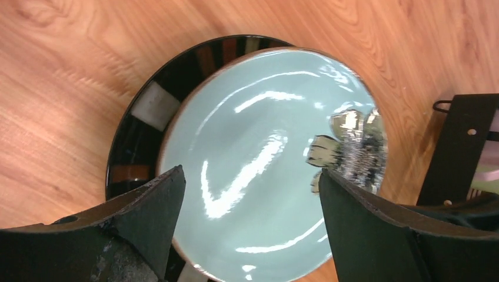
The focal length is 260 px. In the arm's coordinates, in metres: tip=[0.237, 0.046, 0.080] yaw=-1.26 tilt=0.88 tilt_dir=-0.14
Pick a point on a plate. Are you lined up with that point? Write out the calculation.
Plate: pixel (279, 117)
Going straight down, the gripper lands at: (223, 159)
Gap right in the image ~ 0.045 m
Gap up in the image ~ 0.032 m
Image right, in the arm's axes = (cos(yaw), sin(yaw)) = (cos(-1.26), sin(-1.26)) = (0.306, -0.952)
Image up, in the arm's axes = (-sin(yaw), cos(yaw)) = (0.952, 0.306)
Move = gap right * image right + gap up * image up = 0.045 * (0.306, -0.952) + 0.032 * (0.952, 0.306) = (0.044, -0.033) m
Target = tip + move = (0.237, 0.046) + (0.044, -0.033) = (0.281, 0.013) m
Distance to move = sqrt(0.044**2 + (-0.033)**2) = 0.055 m
Lined up (within 0.02 m)? 0.055 >= 0.02, so no
